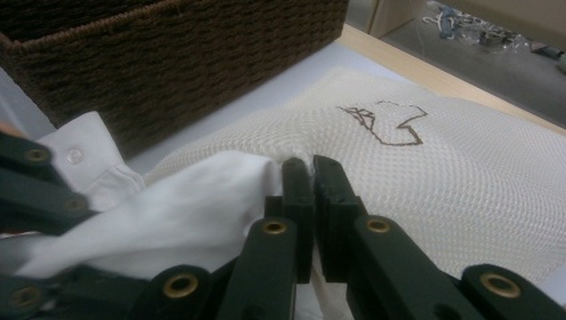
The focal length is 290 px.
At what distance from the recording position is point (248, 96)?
1.122 ft

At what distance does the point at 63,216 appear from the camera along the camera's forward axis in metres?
0.09

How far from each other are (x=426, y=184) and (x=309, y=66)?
11.15 inches

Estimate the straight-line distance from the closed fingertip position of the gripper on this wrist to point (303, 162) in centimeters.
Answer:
0.6

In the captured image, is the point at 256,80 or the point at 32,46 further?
the point at 256,80

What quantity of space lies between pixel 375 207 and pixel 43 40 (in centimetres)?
21.5

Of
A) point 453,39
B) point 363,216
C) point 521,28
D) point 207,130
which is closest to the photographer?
point 363,216

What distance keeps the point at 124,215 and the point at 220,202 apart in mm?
32

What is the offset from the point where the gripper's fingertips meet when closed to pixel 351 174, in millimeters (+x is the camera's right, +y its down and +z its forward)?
(27, 1, 37)

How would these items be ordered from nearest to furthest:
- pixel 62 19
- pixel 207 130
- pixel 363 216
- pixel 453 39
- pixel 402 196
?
1. pixel 363 216
2. pixel 402 196
3. pixel 207 130
4. pixel 62 19
5. pixel 453 39

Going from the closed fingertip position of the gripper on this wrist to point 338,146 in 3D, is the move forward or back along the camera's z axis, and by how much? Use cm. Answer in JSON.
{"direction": "forward", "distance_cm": 5.4}

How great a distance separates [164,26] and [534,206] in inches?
10.87

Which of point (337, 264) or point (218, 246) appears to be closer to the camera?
point (337, 264)

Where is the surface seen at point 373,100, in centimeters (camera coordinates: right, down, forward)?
(10.5, -6.9, 33.8)

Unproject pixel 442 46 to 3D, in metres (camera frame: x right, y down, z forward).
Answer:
(1.020, -0.727, 1.837)

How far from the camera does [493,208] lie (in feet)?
0.48

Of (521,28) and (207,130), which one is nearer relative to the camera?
(207,130)

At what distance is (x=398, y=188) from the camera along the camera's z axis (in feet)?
0.48

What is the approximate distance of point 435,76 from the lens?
39.7cm

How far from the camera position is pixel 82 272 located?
84 mm

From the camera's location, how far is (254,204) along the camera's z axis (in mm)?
112

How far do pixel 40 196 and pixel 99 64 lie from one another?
154mm

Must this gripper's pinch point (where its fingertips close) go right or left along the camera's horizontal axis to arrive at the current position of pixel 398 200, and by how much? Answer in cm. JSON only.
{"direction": "right", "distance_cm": 4.8}

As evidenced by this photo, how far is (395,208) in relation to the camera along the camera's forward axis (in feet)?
0.46

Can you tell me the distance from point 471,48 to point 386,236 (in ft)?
7.40

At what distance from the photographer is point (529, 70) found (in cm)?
173.7

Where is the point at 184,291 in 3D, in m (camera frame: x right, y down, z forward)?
(-0.019, 0.025, 0.055)
